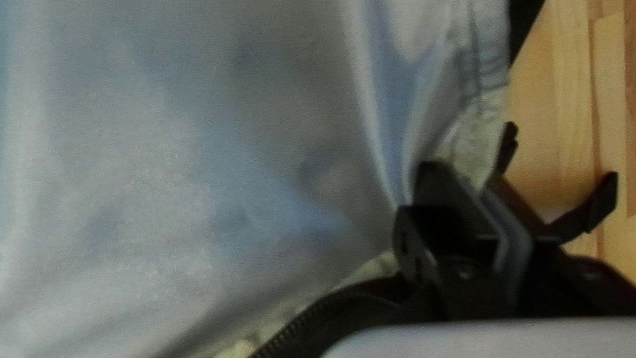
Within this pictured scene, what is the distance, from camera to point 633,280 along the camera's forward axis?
0.456 metres

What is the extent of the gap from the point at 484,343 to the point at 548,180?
1.077 feet

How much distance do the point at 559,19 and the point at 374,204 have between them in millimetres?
265

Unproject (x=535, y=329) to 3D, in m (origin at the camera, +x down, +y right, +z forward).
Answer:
(0.024, 0.034, 0.095)

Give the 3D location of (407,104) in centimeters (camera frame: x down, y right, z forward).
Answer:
(-1.9, 2.2, 14.7)

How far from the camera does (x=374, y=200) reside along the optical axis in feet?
0.509

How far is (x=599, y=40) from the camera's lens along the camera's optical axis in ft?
1.256

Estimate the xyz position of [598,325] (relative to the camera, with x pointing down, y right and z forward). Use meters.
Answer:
(0.024, 0.045, 0.098)

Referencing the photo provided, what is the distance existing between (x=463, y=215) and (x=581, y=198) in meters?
0.307

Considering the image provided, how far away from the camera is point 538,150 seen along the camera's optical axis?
38.4cm

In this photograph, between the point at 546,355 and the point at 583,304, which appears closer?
the point at 546,355

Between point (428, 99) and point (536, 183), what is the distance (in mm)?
273

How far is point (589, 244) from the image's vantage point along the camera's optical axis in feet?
1.398

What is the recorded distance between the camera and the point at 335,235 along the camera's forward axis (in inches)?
6.00

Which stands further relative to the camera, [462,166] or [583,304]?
[462,166]

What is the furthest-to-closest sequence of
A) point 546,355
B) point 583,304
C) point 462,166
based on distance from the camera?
point 462,166, point 583,304, point 546,355

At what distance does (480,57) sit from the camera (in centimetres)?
13.9

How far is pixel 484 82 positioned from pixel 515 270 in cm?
4.4

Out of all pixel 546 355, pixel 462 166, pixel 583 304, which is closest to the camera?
pixel 546 355

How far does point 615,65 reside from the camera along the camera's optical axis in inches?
15.53

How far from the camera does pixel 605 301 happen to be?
11.7cm
